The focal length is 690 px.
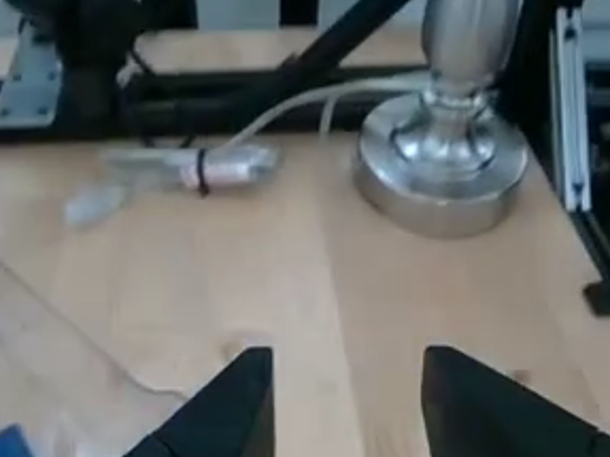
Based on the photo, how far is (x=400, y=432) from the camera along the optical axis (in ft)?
1.267

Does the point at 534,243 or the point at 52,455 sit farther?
the point at 534,243

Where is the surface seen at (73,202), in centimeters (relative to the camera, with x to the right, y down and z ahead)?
(-17.3, -1.9, 50.8)

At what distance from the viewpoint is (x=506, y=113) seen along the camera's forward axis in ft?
1.870

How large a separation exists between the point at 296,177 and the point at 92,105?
17.3 centimetres

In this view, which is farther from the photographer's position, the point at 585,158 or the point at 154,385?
the point at 585,158

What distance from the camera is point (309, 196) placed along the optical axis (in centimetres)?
52.8

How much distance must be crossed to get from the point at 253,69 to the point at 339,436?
355mm

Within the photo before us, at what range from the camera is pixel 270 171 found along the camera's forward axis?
1.685 ft

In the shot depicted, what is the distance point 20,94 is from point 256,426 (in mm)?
563

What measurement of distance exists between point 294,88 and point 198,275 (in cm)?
18.0

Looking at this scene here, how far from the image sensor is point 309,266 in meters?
0.475

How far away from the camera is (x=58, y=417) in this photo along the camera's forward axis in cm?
38.4

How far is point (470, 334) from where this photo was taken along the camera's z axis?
1.438ft

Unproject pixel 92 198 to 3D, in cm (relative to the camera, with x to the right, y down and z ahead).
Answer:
(-15.9, -2.2, 51.1)

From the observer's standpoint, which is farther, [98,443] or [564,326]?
[564,326]

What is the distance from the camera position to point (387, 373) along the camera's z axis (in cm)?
41.5

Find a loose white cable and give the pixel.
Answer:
(171, 175)
